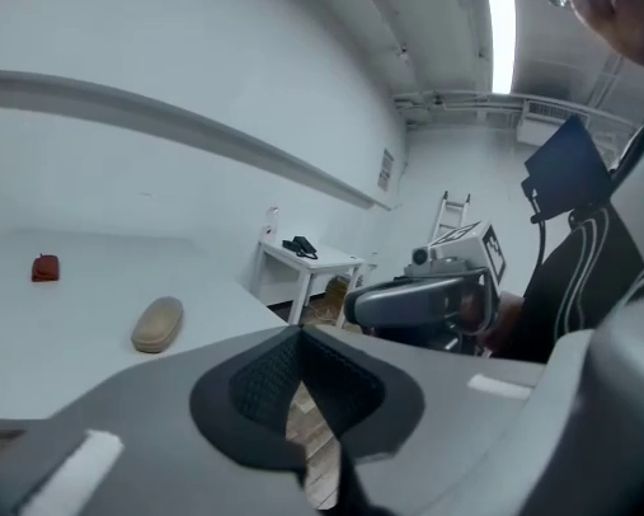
Q: Estimate the distance between the camera and the spot at (182, 210).
[A] 2.02 m
[B] 4.22 m
[C] 8.79 m
[D] 0.97 m
A: D
Q: How far away does the spot at (136, 212) sit from the point where this was shot?
[A] 1.17 m
[B] 1.78 m
[C] 0.77 m
[D] 0.51 m
A: C
Q: Say the depth of the spot at (294, 319).
[A] 3.87 m
[B] 2.25 m
[C] 1.30 m
A: C
Q: Using depth, how far is the spot at (302, 144) from the spot at (182, 210)?
[A] 1.64 m
[B] 1.00 m
A: B
